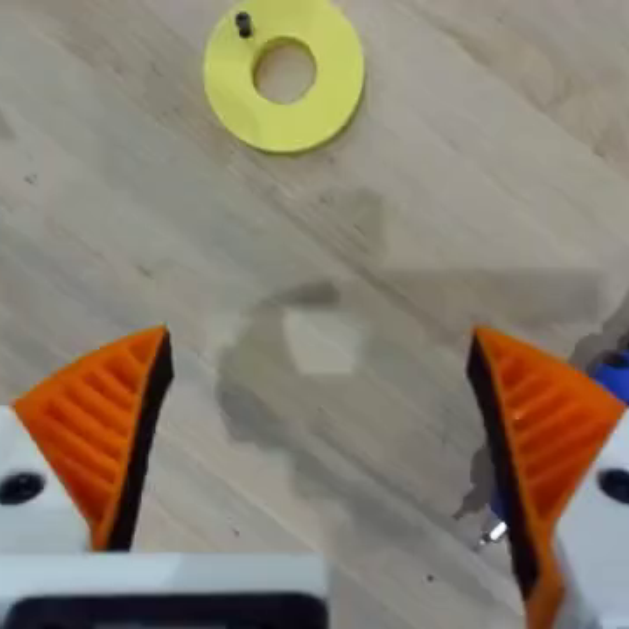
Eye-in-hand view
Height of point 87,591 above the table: 0.288 metres
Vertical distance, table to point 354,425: 0.000 metres
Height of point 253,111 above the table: 0.015 metres
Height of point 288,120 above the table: 0.015 metres
